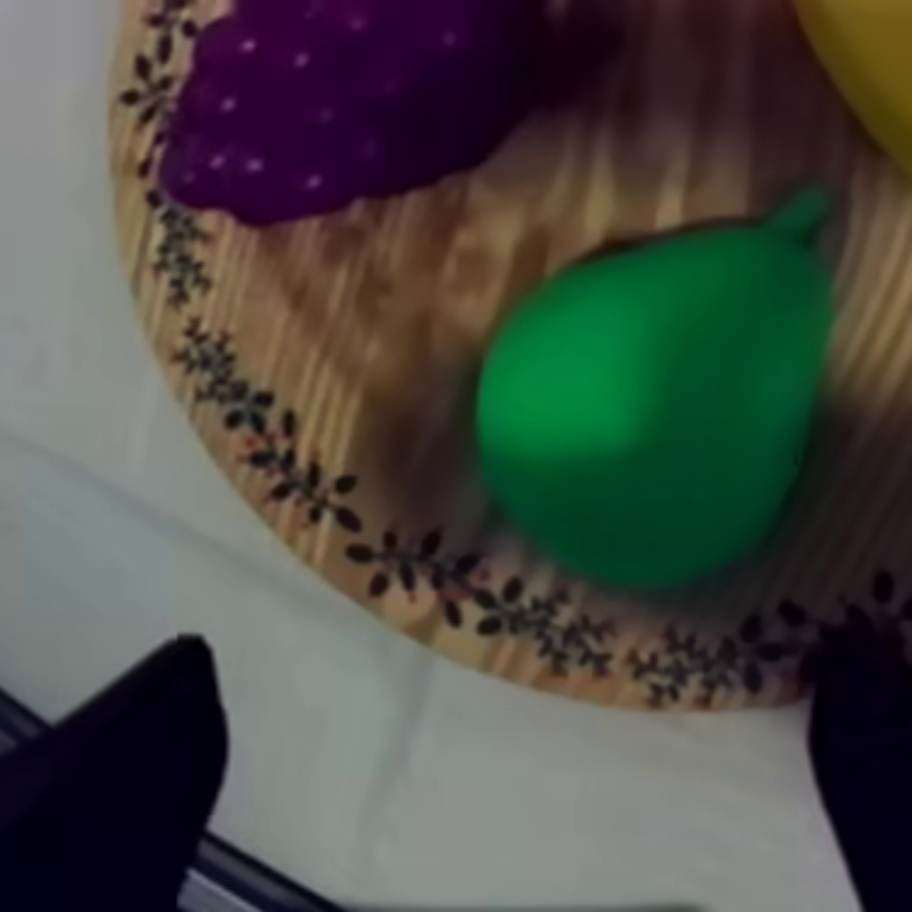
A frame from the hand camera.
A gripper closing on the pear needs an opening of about 7.2 centimetres.
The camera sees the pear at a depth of 16.5 centimetres.
